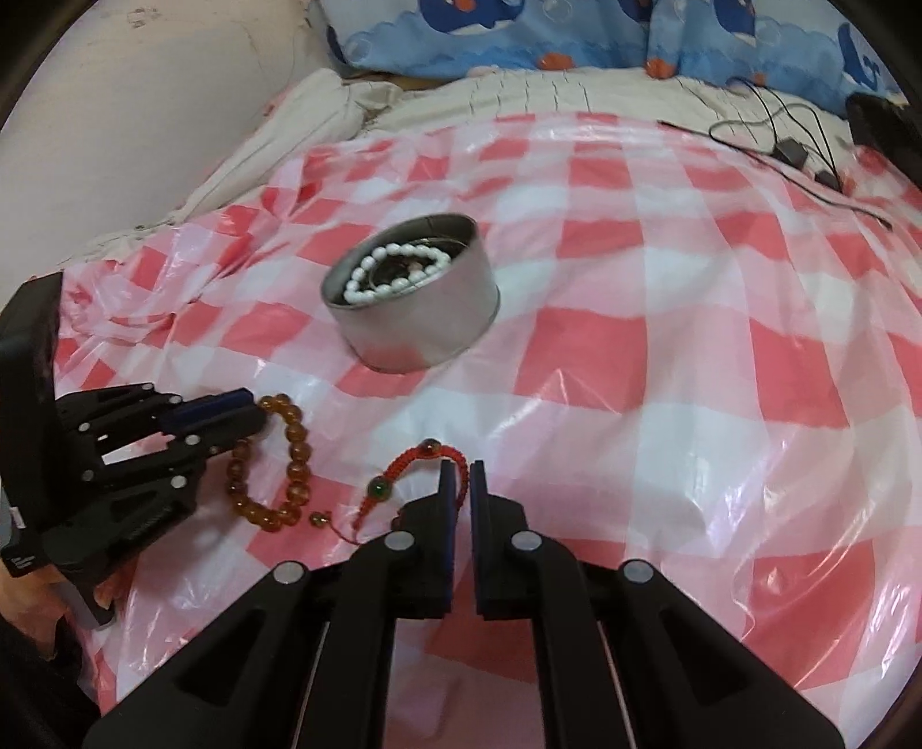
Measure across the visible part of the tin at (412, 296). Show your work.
Physical size ≈ 9.0 cm
Edge pixels: (340, 333), (487, 259)
Size in the image = √((487 − 340)² + (333 − 259)²) = 165 px
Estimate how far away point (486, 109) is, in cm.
51.1
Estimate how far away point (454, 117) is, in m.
0.535
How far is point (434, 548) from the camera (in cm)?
8.1
